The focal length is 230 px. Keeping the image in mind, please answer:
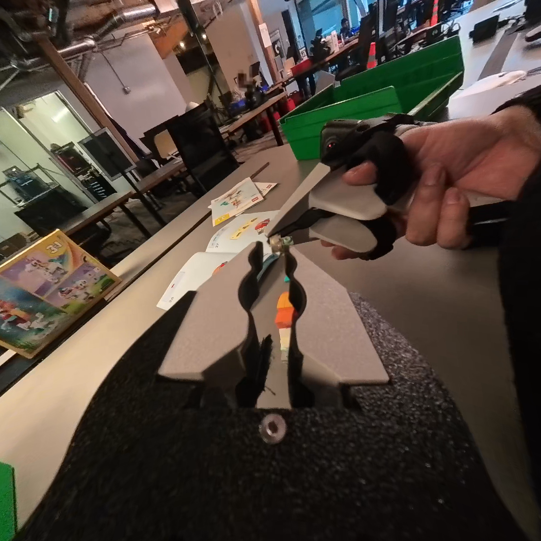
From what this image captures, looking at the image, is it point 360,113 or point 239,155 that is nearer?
point 360,113

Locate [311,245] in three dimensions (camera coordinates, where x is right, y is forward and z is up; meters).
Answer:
(0.056, 0.312, 0.034)

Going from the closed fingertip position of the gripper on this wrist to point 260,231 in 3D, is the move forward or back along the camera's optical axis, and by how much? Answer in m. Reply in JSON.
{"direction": "forward", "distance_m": 0.227}

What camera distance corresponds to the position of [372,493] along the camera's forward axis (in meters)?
0.041

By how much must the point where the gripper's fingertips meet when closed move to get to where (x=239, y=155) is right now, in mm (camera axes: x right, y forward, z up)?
(-657, 4681, 2436)

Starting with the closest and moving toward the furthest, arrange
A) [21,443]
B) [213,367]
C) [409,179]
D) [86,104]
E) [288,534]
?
[288,534] → [213,367] → [409,179] → [21,443] → [86,104]

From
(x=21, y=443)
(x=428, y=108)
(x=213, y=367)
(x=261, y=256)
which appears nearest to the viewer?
(x=213, y=367)

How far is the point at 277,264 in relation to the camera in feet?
1.027

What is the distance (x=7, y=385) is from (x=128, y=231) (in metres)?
4.284

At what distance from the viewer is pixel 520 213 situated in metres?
0.132

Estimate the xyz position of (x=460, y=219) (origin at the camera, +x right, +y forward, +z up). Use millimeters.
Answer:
(124, 148, 34)

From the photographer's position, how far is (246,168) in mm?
748

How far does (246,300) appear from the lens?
3.89 inches

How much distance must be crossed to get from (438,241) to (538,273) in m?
0.051

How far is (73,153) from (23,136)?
2.370 ft

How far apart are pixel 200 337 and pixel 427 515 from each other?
2.55 inches

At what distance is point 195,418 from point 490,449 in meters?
0.163

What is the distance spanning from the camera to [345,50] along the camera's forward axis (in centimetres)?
355.7

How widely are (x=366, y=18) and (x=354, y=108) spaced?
4.661 metres

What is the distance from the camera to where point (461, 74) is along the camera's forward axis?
0.410 m

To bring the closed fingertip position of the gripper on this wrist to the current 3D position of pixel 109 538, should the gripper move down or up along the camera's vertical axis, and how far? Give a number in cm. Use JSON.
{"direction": "down", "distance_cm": 5.8}

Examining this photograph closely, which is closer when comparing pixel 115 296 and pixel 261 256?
pixel 261 256

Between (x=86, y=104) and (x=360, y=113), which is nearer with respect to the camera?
(x=360, y=113)

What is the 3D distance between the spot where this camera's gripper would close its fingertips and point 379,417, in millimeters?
113

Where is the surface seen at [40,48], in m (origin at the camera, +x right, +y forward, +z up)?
(-3.401, 3.356, 3.285)

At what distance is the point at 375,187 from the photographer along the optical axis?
156 millimetres

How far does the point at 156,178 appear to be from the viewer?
2155 millimetres
